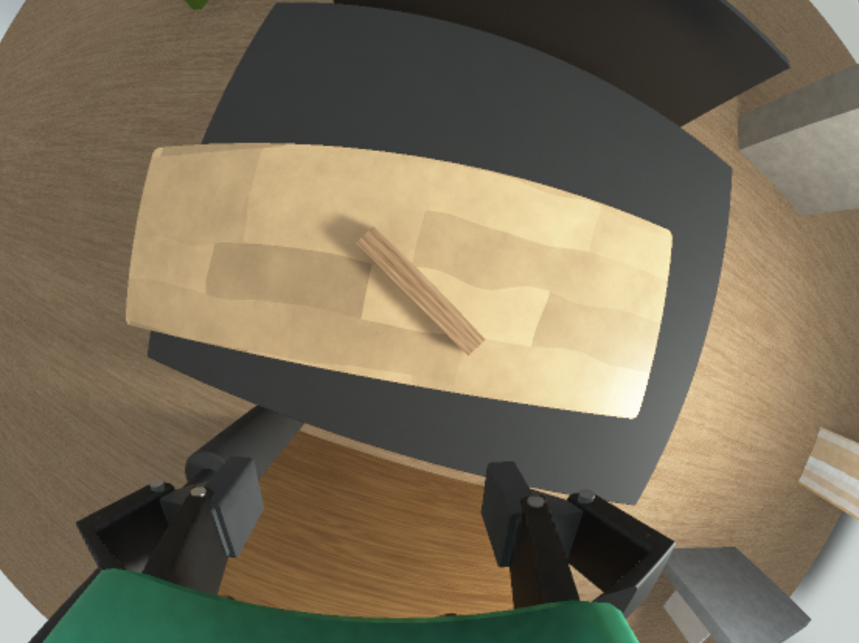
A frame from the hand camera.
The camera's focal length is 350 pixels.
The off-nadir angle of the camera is 5 degrees.
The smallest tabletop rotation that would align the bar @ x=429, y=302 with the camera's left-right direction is 46 degrees.
